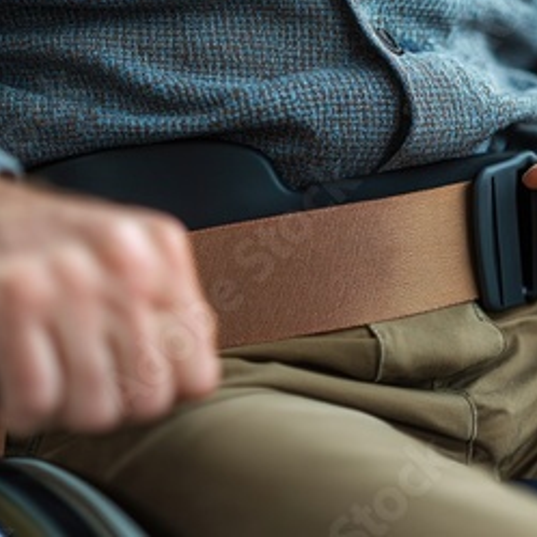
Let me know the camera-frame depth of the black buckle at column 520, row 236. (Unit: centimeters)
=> 83.4 cm
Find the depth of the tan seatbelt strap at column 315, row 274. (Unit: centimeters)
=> 76.7 cm
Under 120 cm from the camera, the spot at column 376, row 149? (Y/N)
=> Y
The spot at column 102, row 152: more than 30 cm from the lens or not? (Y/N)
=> Y
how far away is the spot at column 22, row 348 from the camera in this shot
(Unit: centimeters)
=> 57.2 cm
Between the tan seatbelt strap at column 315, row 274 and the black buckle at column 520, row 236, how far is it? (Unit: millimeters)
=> 110 mm
